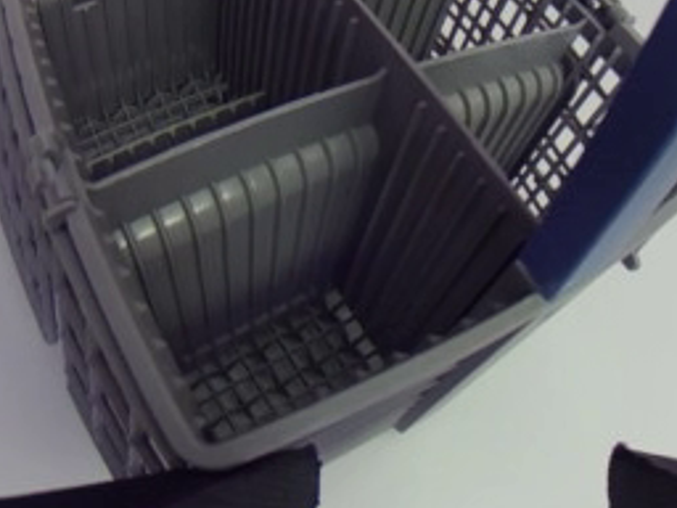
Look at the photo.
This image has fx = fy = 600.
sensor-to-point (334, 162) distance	14.9 cm.
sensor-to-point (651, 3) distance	37.9 cm.
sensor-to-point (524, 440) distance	20.9 cm.
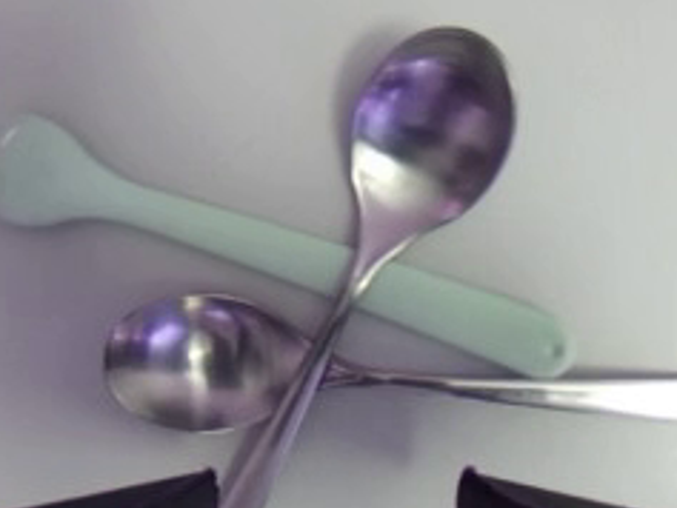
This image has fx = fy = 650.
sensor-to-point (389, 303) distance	12.5 cm.
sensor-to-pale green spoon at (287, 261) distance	12.8 cm.
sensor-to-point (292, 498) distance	13.1 cm.
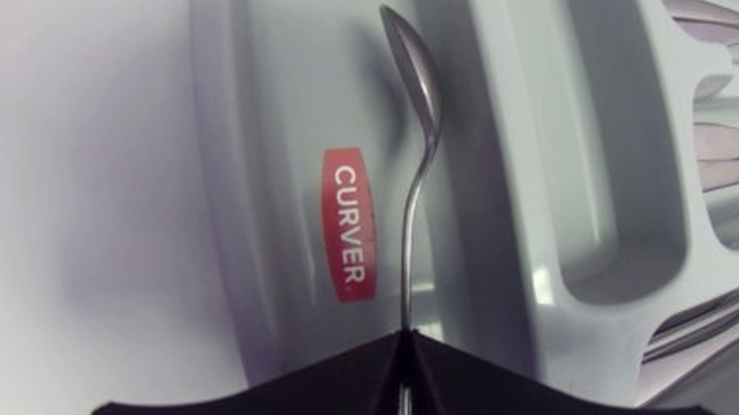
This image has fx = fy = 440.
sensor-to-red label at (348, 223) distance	12.7 cm.
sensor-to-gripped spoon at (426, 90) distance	11.0 cm.
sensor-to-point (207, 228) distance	12.6 cm.
